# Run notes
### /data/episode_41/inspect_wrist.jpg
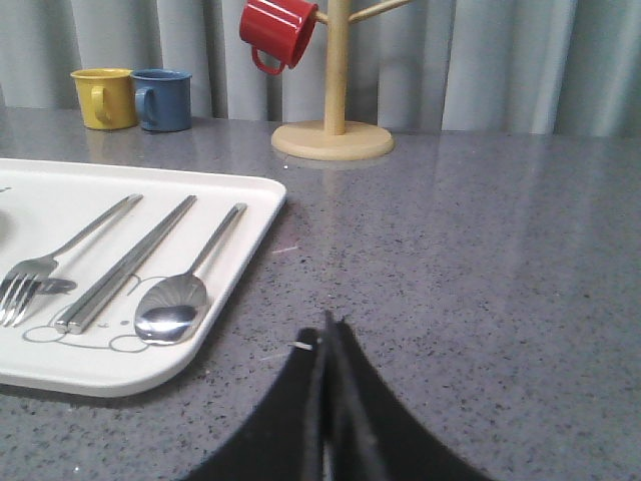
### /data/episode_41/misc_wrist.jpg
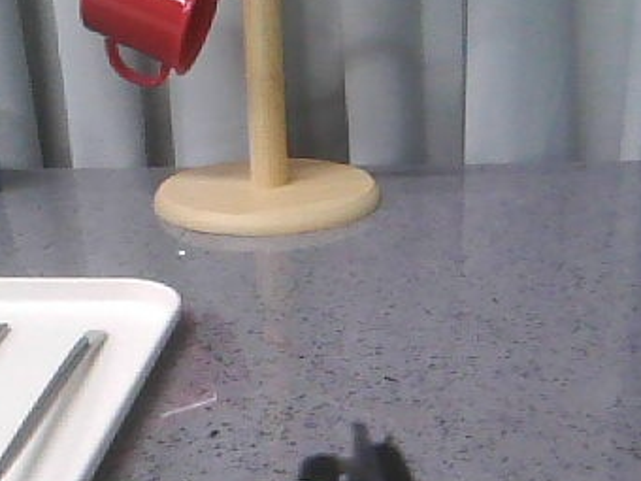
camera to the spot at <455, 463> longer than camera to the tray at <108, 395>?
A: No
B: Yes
A
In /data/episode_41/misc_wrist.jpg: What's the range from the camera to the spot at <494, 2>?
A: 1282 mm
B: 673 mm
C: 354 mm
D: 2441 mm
B
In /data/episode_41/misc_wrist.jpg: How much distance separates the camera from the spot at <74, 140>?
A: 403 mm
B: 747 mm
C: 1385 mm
B
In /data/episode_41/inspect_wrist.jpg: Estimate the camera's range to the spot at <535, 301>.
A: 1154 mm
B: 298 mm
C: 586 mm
B
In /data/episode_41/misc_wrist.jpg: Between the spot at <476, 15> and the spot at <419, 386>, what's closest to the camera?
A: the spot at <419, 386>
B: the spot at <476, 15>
A
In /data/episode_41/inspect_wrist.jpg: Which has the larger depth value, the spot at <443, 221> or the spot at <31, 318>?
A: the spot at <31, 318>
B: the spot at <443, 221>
B
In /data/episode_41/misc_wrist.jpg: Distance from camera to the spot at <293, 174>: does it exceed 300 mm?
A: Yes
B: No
A
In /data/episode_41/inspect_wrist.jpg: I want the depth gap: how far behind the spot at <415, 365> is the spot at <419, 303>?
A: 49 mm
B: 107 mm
A
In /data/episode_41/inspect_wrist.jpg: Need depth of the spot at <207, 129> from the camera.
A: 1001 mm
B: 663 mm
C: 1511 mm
B
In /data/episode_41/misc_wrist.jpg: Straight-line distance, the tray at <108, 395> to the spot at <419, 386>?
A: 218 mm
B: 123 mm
B
